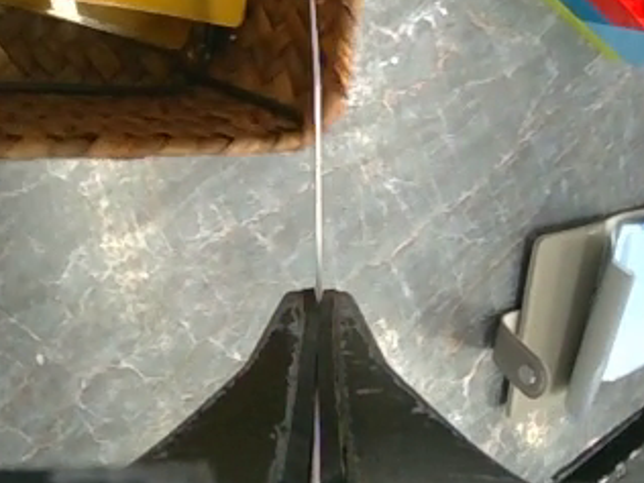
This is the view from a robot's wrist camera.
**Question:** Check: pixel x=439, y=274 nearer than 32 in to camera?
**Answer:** yep

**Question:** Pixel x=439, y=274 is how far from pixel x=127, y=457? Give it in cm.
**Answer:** about 16.2 cm

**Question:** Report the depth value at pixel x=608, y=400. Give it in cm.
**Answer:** about 54.7 cm

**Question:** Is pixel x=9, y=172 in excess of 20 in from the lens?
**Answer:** nope

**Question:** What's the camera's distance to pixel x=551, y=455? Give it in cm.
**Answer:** about 52.7 cm

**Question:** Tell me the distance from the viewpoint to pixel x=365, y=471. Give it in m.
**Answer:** about 0.075 m

